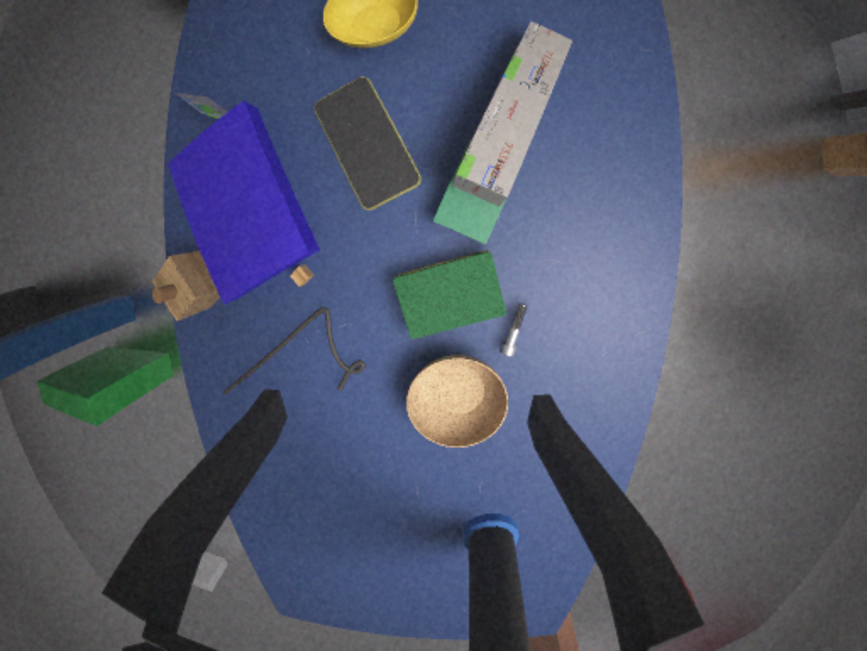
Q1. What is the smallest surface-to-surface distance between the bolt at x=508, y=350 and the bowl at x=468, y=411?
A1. about 0.021m

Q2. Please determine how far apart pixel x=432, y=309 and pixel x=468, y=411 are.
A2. about 0.146m

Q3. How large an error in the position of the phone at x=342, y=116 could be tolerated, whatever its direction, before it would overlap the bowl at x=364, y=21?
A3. about 0.036m

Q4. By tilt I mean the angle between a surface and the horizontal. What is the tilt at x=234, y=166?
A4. about 0°

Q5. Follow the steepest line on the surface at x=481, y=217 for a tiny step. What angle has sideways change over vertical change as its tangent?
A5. about 90°

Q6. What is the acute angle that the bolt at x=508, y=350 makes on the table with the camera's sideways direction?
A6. about 75°

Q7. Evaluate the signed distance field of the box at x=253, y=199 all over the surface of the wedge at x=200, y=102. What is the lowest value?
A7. about 0.009m

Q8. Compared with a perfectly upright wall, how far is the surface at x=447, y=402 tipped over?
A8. about 89°

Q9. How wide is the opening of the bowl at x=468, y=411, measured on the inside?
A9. about 0.113m

